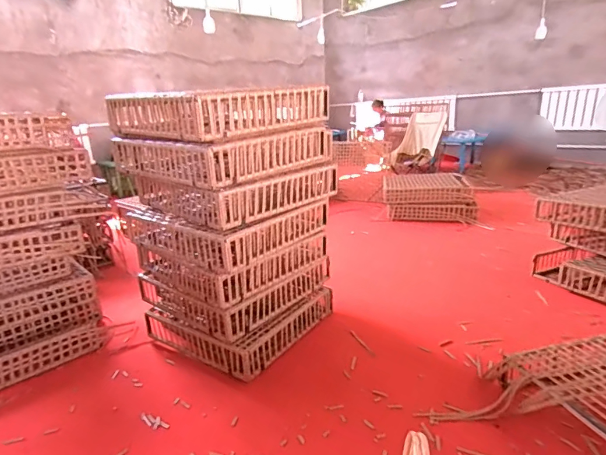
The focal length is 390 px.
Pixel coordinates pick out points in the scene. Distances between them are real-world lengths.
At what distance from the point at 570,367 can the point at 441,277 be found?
3.411 ft

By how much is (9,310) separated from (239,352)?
105.2 centimetres

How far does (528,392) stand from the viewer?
4.190 ft

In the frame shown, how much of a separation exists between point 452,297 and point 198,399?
1407 millimetres

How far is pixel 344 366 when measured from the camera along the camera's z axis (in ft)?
5.162

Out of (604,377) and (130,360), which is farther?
(130,360)

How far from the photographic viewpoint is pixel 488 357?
5.250ft

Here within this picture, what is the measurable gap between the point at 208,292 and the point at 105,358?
637mm

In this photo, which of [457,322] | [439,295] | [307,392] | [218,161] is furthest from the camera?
[439,295]

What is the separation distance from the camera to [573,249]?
2343 millimetres

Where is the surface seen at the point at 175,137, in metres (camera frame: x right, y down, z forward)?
(-0.421, -0.295, 1.279)

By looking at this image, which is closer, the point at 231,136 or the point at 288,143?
the point at 231,136

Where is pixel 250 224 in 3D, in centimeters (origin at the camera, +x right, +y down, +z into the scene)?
(-18.5, -0.9, 136.9)

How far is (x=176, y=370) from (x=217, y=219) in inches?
27.14

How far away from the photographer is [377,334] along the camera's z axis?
178.9 centimetres

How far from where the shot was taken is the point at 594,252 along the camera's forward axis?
2.268 meters

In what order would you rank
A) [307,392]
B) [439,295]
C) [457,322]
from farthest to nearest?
[439,295] → [457,322] → [307,392]

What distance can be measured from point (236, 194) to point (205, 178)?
116 millimetres

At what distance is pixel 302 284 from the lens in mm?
1735

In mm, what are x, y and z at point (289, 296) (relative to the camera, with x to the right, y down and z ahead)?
(-61, 297, 1681)

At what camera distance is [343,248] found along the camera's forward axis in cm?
272.6

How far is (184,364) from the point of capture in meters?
1.567

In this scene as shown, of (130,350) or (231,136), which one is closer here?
(231,136)
